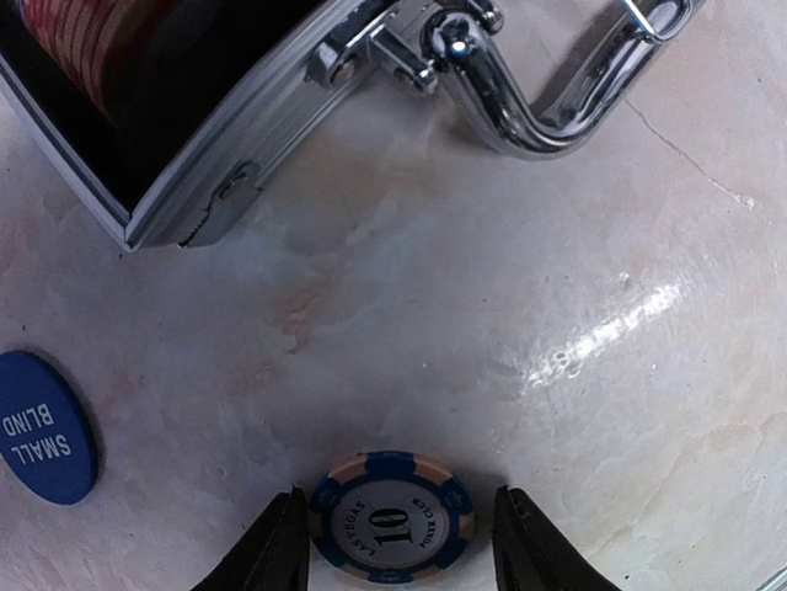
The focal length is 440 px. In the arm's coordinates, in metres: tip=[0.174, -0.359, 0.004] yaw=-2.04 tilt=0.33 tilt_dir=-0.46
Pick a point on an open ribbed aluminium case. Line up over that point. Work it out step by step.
Open ribbed aluminium case: pixel (234, 160)
Where the gripper would land: (400, 511)
Error right in the image ≈ -0.024 m
Error up in the image ≈ 0.075 m
Image right, in the arm's axes = (cos(yaw), sin(yaw)) = (cos(-2.04), sin(-2.04)) = (-0.452, -0.892)
Image up, in the arm's axes = (-sin(yaw), cos(yaw)) = (0.892, -0.452)
Move = error right * image right + error up * image up = -0.024 * (-0.452, -0.892) + 0.075 * (0.892, -0.452) = (0.078, -0.012) m
New position = tip + move = (0.174, -0.359) + (0.078, -0.012) = (0.252, -0.371) m
Distance to move = sqrt(0.078^2 + (-0.012)^2) = 0.079 m
Lined up to begin with (within 0.02 m)? 0.079 >= 0.02, so no
